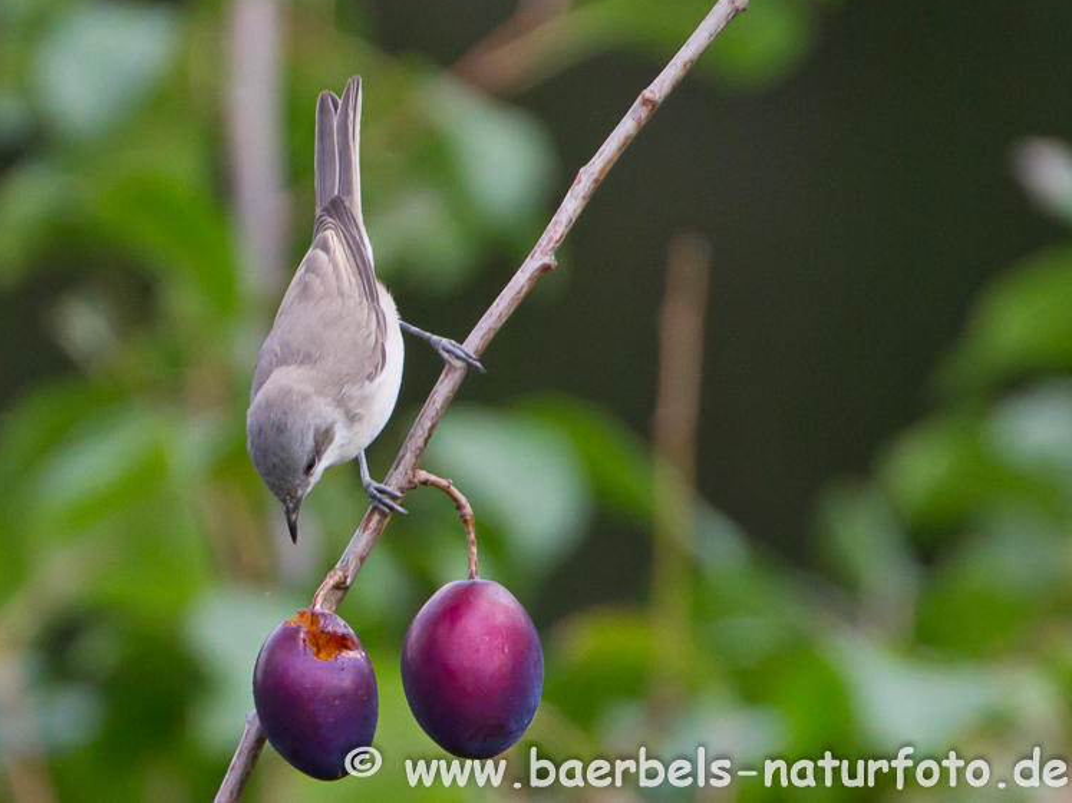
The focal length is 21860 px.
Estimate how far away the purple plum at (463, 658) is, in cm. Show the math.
Edge pixels: (471, 579), (471, 758)
True span ≈ 4.6 cm
Apparent span = 758 - 579 = 179 px
Depth = focal length × true span / apparent span = 21860 × 4.6 / 179 = 561.8 cm
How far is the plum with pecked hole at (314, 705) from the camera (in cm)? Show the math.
Edge pixels: (314, 610), (314, 778)
True span ≈ 4.3 cm
Apparent span = 778 - 610 = 168 px
Depth = focal length × true span / apparent span = 21860 × 4.3 / 168 = 559.5 cm
